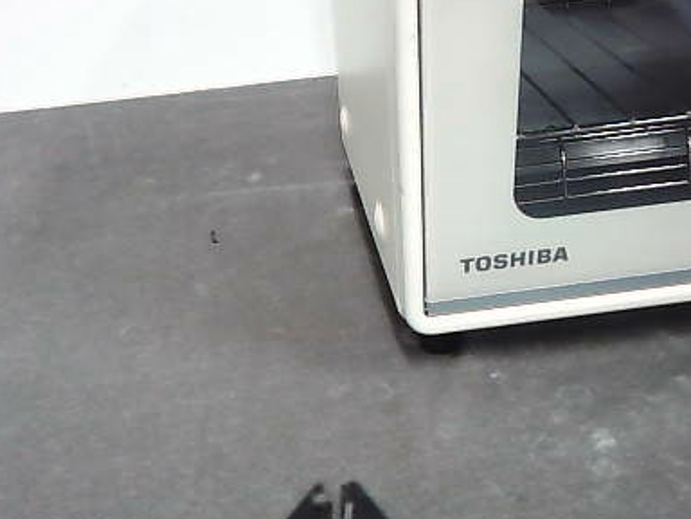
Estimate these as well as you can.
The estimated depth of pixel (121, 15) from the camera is 0.641 metres.
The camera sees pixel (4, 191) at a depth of 0.531 metres.
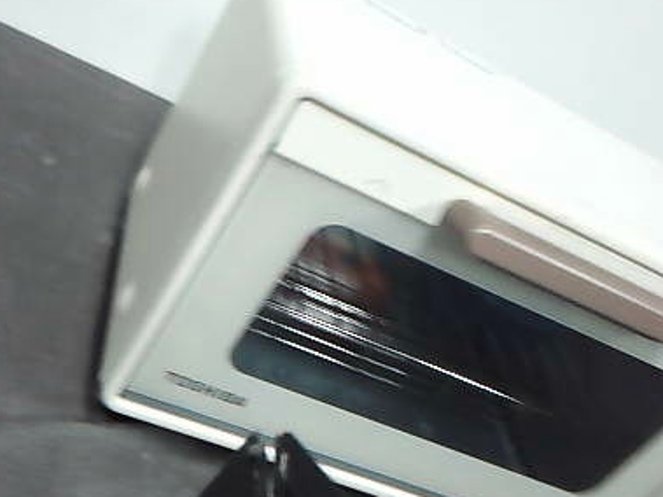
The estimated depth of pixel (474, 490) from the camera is 0.422 metres.
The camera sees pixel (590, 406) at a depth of 0.396 metres.
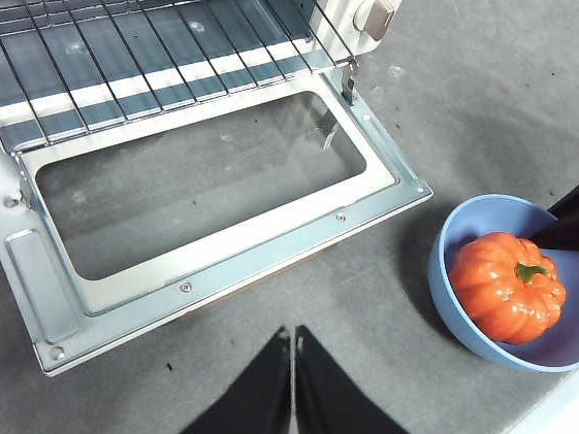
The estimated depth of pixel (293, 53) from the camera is 0.401 metres.
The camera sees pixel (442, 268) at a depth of 0.327 metres.
